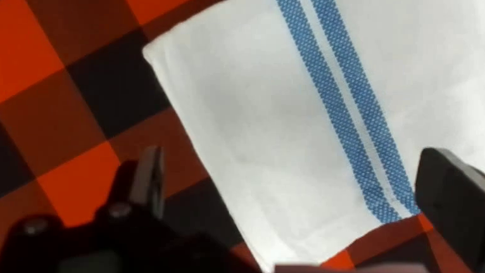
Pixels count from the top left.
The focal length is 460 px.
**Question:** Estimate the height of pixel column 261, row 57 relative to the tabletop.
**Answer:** 0.0 centimeters

